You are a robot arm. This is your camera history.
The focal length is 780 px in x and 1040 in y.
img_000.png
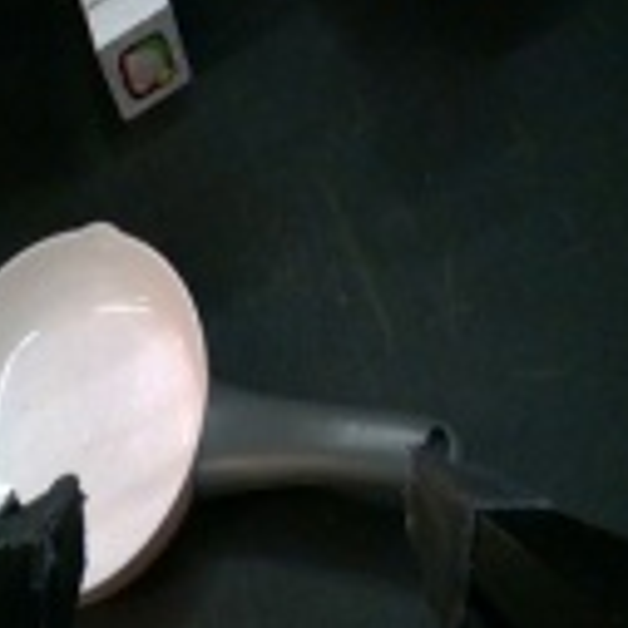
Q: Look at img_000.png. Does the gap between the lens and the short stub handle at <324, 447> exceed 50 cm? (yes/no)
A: no
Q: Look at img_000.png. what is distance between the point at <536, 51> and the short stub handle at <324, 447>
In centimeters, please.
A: 17.0 cm
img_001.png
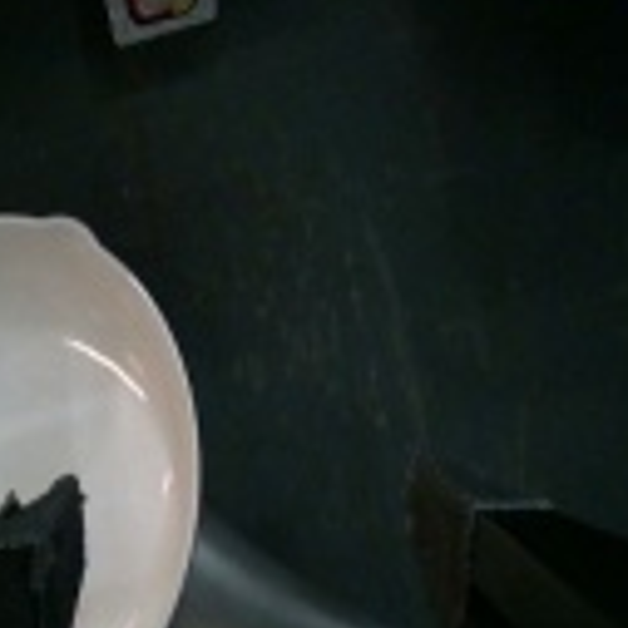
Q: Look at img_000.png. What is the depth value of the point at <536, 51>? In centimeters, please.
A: 35.1 cm
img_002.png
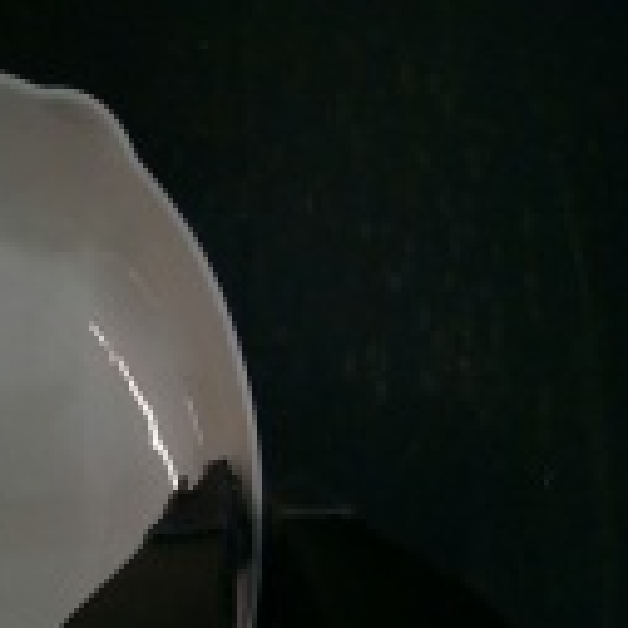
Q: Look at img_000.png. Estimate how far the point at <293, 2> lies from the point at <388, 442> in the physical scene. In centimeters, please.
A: 20.3 cm
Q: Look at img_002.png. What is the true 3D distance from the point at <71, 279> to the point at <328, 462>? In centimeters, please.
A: 5.7 cm
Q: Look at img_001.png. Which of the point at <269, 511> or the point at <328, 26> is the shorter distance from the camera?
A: the point at <269, 511>
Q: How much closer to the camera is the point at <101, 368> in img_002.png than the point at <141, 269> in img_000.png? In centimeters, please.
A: 17.0 cm
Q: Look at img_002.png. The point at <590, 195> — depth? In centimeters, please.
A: 17.5 cm
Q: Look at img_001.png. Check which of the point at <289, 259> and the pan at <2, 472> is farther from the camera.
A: the point at <289, 259>
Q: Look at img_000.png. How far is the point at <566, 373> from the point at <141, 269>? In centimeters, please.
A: 16.5 cm
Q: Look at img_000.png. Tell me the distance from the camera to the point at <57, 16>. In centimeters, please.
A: 43.1 cm
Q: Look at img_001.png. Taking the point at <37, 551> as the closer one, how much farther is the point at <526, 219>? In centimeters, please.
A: 14.8 cm
